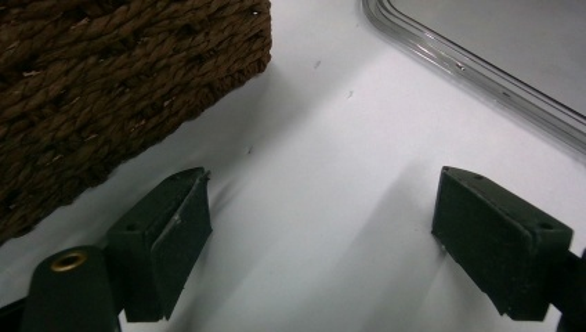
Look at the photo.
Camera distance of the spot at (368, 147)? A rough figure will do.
12 cm
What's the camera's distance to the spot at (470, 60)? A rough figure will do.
14 cm
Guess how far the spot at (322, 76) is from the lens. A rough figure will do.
13 cm
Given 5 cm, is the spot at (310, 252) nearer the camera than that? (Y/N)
N
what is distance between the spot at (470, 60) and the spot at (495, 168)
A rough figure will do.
6 cm
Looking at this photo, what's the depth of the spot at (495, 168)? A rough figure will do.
11 cm
